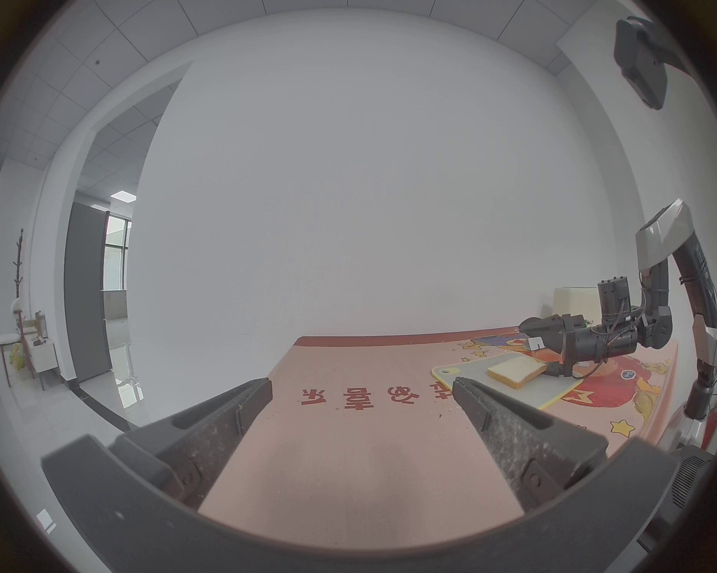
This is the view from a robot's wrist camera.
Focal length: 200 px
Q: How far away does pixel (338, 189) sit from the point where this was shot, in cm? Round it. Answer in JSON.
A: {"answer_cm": 63}
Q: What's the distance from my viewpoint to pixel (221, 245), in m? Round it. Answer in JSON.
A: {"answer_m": 0.60}
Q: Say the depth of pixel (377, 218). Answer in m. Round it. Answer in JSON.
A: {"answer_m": 0.64}
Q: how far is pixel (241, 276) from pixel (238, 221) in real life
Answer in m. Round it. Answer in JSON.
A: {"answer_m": 0.19}
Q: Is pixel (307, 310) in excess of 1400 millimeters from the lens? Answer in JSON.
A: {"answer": false}
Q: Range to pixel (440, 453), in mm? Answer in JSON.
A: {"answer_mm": 159}
